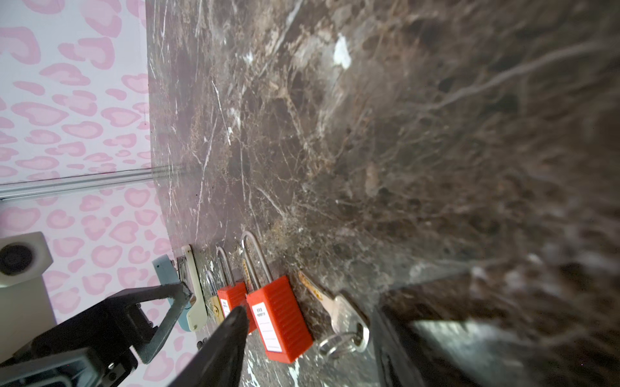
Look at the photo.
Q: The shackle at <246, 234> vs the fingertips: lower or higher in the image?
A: Higher.
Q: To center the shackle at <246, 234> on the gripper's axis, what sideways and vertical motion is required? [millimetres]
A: 54 millimetres to the left, 31 millimetres down.
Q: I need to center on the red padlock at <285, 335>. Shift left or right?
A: Left.
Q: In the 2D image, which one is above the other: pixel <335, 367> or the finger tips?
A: The finger tips.
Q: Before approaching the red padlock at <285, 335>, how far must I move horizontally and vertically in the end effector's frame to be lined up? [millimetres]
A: 13 millimetres to the left, 48 millimetres down.
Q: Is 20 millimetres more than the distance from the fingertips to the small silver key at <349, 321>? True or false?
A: False.
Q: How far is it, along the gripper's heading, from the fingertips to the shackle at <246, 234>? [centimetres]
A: 9.9 centimetres.
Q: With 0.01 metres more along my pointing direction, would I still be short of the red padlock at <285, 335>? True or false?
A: True.
